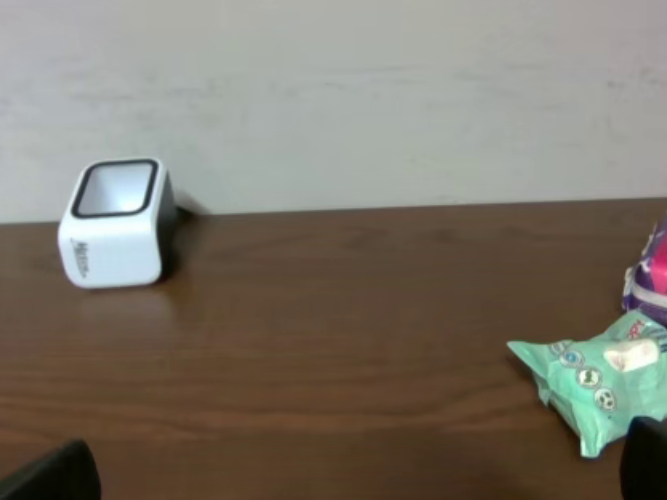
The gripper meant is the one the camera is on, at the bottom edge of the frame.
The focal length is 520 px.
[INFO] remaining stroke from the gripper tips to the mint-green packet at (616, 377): 0.18 meters
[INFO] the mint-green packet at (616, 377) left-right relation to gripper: right
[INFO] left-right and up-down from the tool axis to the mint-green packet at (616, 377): right: 0.16 meters and down: 0.10 meters
